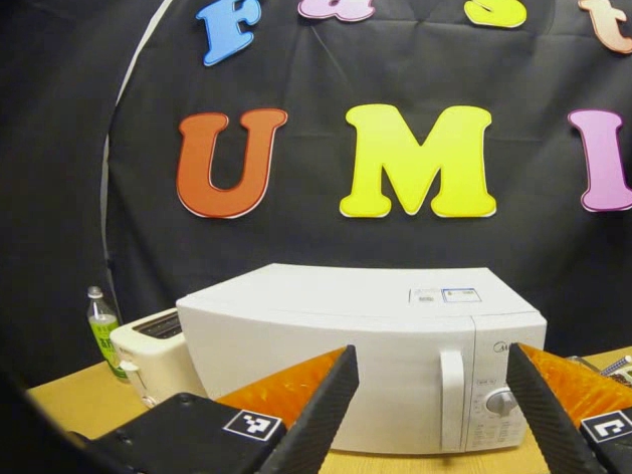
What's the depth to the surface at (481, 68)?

24.1in.

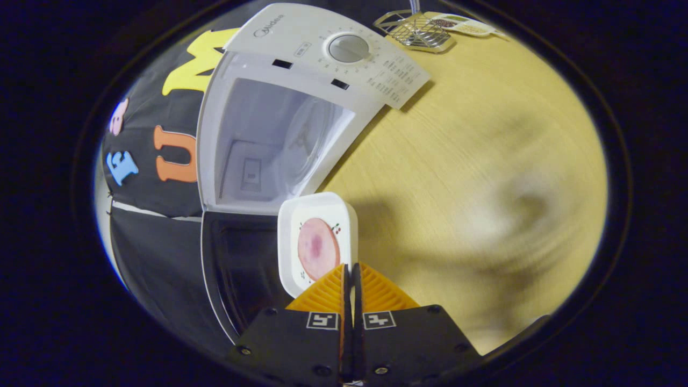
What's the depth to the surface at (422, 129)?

7.3in.

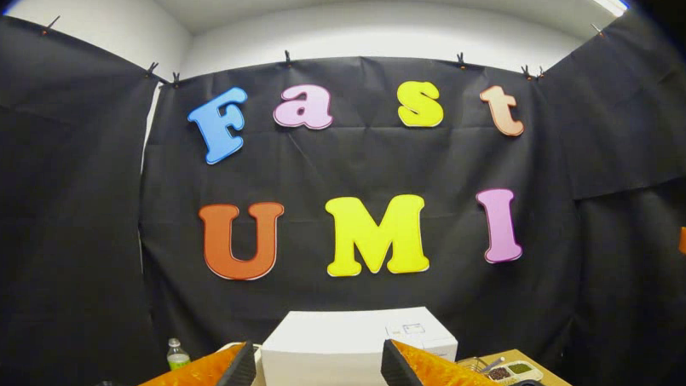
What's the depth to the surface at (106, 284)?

23.4in.

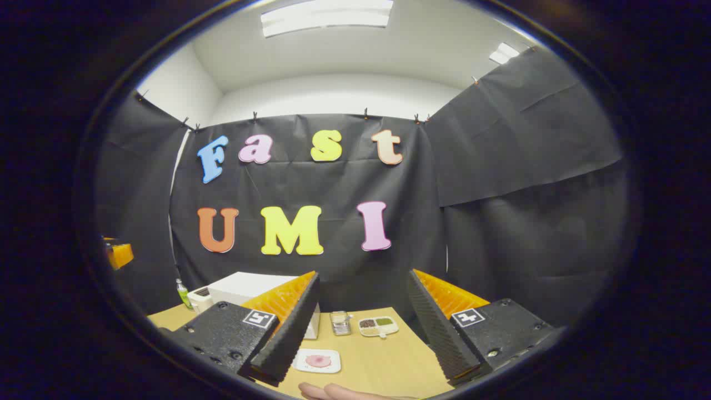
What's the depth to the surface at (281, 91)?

59.1in.

